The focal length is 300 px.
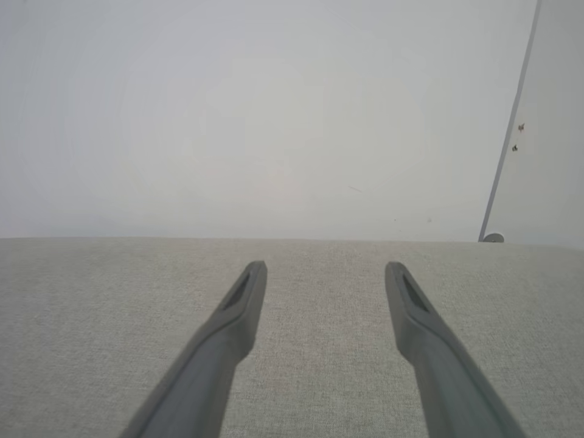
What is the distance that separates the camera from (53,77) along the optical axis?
1.822 ft

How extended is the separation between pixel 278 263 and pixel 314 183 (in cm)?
23.9

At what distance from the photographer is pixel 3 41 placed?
0.54 m

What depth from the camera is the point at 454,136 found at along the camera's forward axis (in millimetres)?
480

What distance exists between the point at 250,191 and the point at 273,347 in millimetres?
385

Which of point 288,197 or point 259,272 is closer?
point 259,272

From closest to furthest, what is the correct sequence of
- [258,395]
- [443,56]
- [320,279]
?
[258,395], [320,279], [443,56]

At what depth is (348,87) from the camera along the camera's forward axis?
0.48m

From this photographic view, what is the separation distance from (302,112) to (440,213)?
1.000ft

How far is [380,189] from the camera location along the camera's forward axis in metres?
0.54

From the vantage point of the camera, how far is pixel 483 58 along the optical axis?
430 millimetres

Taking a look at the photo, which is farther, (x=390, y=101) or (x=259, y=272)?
(x=390, y=101)

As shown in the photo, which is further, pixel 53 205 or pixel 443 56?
pixel 53 205

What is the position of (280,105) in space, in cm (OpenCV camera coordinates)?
(-1.7, -18.5, 51.2)

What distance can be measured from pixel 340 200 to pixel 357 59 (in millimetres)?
228

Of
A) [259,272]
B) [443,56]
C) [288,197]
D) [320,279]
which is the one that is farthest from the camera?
[288,197]

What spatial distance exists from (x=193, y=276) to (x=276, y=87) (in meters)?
0.33

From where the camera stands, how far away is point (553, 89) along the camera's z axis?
0.45 metres

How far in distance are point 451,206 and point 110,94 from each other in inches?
24.69

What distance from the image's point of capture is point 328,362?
218 mm

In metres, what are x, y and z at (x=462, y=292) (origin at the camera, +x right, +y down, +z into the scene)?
(0.169, 0.073, 0.279)

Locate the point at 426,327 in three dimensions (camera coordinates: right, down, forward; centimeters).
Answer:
(3.5, 2.8, 7.4)

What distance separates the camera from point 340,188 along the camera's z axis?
21.72 inches
